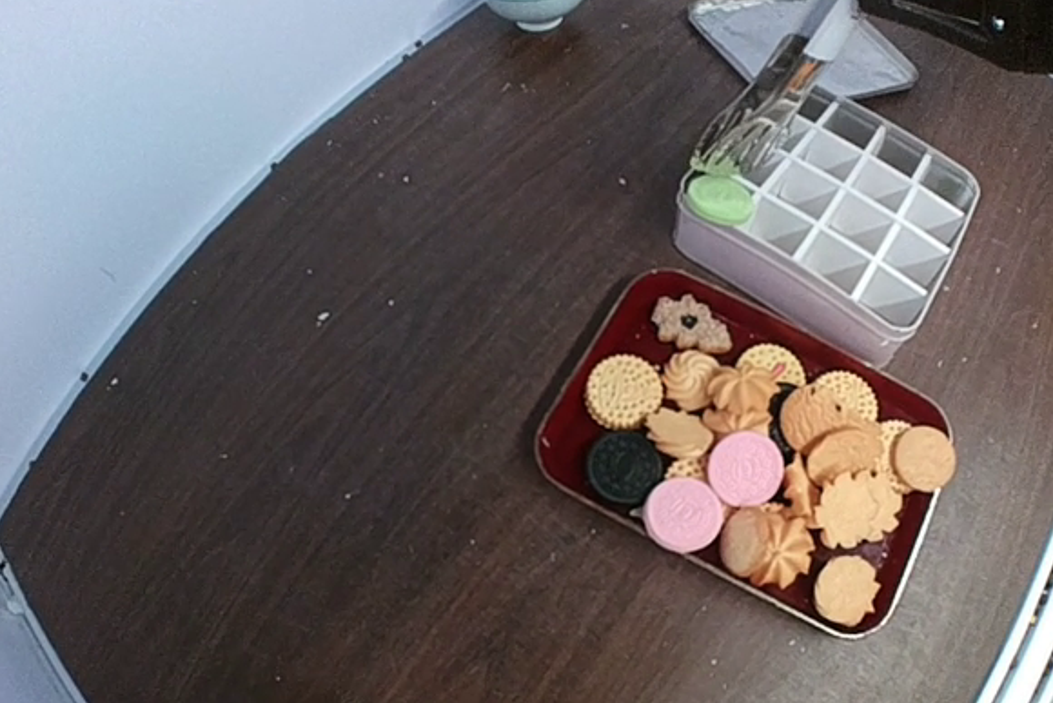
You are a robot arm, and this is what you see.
What would you say the width of the tan cookie at (625,389) is, in m?
It's about 0.049 m across.
i need the depth for the red tray at (569,431)
Measure in m.
It's roughly 0.376 m from the lens.
What distance is the tan cookie at (625,389) from the camera at, in m?
It's 0.377 m away.
